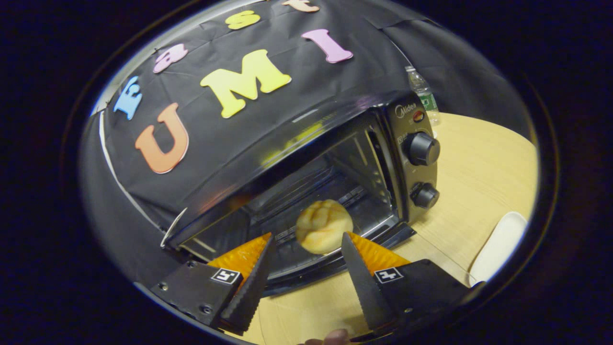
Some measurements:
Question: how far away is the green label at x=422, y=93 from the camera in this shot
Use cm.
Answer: approximately 28.0 cm

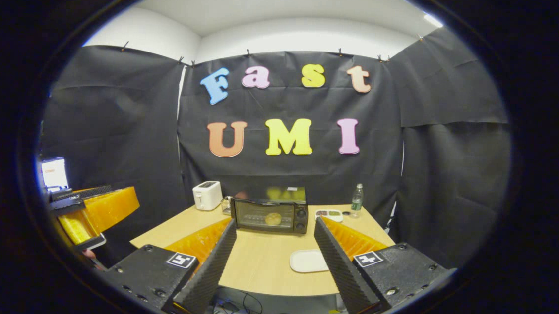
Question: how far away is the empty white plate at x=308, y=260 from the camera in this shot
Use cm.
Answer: approximately 46.5 cm

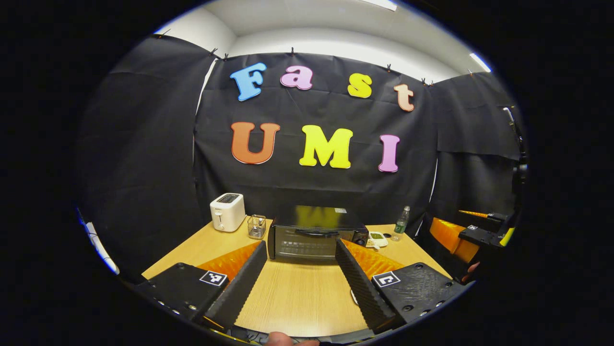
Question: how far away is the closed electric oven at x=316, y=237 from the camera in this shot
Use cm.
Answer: approximately 42.0 cm

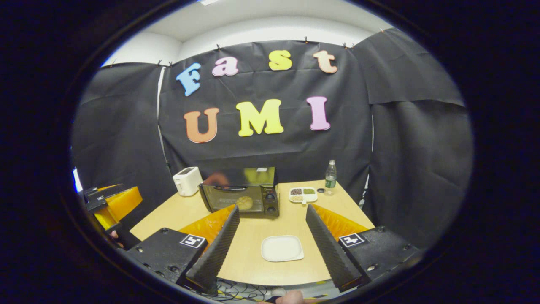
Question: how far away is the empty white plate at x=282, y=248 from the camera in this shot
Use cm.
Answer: approximately 37.3 cm

